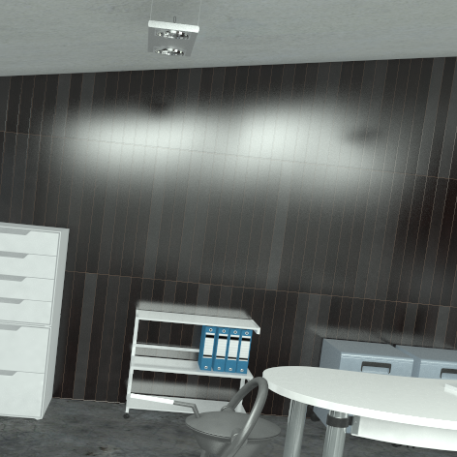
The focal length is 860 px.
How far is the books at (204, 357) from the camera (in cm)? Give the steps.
Endpoints: (210, 326), (205, 370)
Actual span: about 29.4 cm
Span in the image = sqrt((210 - 205)^2 + (370 - 326)^2) = 44 px
Depth = focal length * actual span / span in the image = 860 * 29.4 / 44 = 574.6 cm
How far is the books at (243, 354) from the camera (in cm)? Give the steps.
Endpoints: (245, 329), (242, 373)
Actual span: about 29.6 cm
Span in the image = sqrt((245 - 242)^2 + (373 - 329)^2) = 44 px
Depth = focal length * actual span / span in the image = 860 * 29.6 / 44 = 578.5 cm
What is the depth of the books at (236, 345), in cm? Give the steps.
Endpoints: (235, 328), (230, 371)
Actual span: about 29.0 cm
Span in the image = sqrt((235 - 230)^2 + (371 - 328)^2) = 43 px
Depth = focal length * actual span / span in the image = 860 * 29.0 / 43 = 580.0 cm
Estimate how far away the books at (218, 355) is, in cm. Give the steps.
Endpoints: (222, 327), (219, 371)
Actual span: about 29.1 cm
Span in the image = sqrt((222 - 219)^2 + (371 - 327)^2) = 44 px
Depth = focal length * actual span / span in the image = 860 * 29.1 / 44 = 568.8 cm
